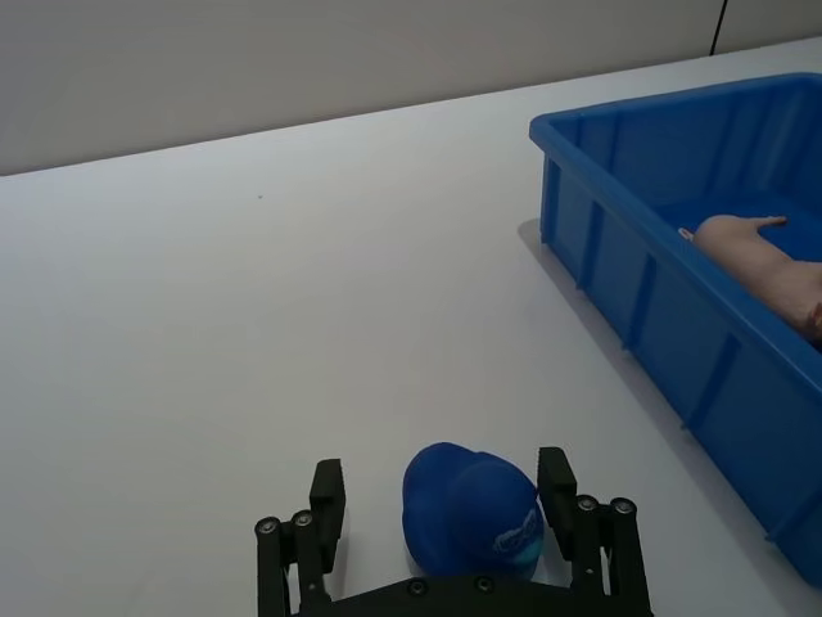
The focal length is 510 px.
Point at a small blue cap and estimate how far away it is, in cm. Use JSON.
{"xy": [468, 508], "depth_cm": 14.1}
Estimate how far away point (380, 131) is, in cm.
42.4
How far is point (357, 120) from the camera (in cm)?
44.7
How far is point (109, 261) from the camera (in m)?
0.305
